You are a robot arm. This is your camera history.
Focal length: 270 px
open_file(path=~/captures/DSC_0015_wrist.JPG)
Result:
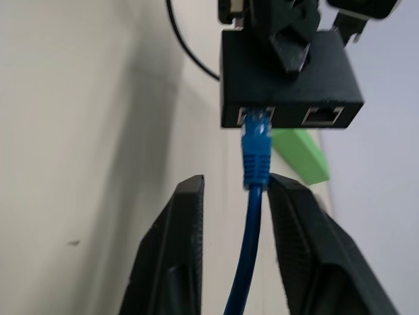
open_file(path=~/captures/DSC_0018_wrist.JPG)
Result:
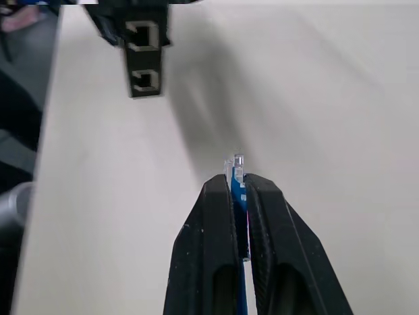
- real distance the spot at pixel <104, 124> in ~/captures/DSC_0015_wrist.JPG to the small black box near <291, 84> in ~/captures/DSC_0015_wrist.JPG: 13.0cm
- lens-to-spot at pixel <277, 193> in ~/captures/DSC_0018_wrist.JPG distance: 7.6cm
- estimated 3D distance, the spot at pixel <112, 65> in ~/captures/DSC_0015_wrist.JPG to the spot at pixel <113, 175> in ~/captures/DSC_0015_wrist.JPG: 8.9cm
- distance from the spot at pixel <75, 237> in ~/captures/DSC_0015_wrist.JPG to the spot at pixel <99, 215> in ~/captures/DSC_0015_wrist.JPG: 2.0cm
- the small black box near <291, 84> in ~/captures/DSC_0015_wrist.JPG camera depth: 10.5cm
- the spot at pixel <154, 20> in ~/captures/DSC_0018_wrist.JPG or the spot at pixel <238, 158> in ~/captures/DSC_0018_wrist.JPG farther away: the spot at pixel <154, 20> in ~/captures/DSC_0018_wrist.JPG
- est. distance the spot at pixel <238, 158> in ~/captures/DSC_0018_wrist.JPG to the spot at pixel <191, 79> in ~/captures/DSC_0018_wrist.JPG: 14.7cm
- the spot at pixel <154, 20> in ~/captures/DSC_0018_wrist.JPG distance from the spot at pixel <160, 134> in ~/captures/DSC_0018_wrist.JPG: 8.8cm
